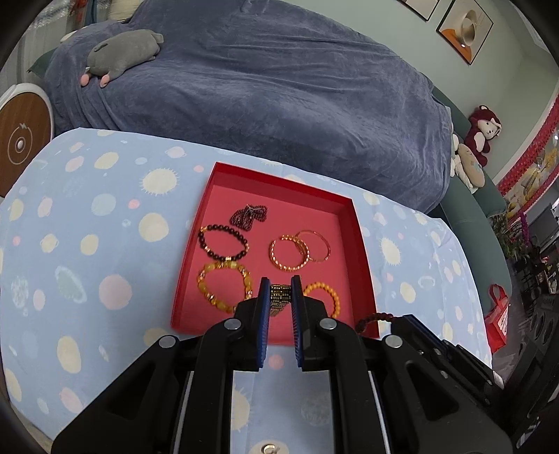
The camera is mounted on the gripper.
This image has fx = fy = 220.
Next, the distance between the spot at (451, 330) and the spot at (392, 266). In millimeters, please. Roughly 238 mm.
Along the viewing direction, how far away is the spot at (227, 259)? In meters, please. Looks like 0.271 m.
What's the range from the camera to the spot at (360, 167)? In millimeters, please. The spot at (360, 167) sits about 881 mm away.
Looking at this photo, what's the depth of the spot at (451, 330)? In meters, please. About 0.329 m from the camera.
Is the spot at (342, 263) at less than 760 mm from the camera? yes
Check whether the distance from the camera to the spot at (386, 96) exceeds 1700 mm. no
